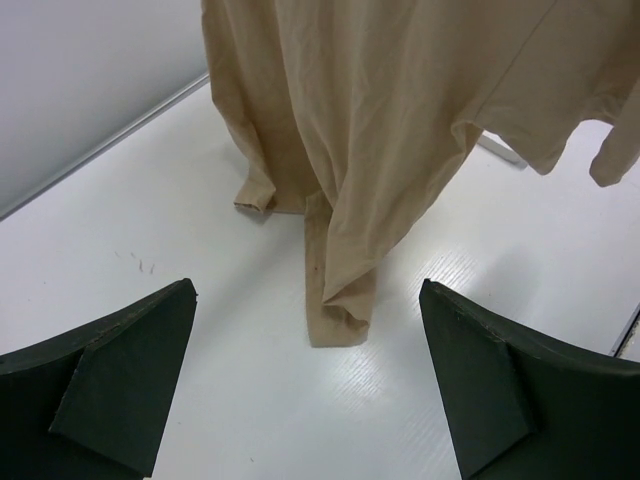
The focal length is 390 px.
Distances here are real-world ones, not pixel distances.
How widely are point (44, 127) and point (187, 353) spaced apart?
420mm

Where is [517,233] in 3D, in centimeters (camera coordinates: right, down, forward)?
(24.8, -0.9, 49.9)

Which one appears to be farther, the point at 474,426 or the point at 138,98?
the point at 138,98

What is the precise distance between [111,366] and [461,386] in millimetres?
90

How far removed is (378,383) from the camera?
419 millimetres

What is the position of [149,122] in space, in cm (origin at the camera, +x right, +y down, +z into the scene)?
(-28.6, -19.3, 63.9)

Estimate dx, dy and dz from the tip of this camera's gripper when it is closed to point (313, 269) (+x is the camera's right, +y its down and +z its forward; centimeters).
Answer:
(-0.6, 1.7, 33.8)

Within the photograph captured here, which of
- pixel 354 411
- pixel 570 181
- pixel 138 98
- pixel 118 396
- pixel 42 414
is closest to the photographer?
pixel 42 414

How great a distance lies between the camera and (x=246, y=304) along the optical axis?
47.3 cm

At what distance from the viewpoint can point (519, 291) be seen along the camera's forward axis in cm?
46.0

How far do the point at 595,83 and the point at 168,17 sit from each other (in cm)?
63.0

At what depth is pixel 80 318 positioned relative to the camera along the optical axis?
47.6cm

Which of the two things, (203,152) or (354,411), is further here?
(203,152)

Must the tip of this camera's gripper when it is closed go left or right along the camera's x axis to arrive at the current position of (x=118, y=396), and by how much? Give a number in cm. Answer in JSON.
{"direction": "left", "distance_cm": 4.3}

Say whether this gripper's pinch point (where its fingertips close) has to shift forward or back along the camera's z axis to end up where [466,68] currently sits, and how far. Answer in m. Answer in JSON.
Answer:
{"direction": "forward", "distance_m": 0.108}

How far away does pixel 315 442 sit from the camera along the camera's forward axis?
0.394 meters

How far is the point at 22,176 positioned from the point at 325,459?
59.8 centimetres

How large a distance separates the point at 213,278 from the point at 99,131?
36.0 centimetres

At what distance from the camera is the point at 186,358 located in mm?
445

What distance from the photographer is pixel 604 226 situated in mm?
497

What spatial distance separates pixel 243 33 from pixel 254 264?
270 mm

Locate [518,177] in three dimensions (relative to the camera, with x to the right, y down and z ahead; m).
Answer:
(0.271, -0.088, 0.543)

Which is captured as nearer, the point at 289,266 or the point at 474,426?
the point at 474,426

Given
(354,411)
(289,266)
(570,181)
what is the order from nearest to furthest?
(354,411) < (289,266) < (570,181)

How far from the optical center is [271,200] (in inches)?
21.39

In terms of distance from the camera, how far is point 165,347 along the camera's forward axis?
12.2 centimetres

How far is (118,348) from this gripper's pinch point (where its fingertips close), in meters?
0.070
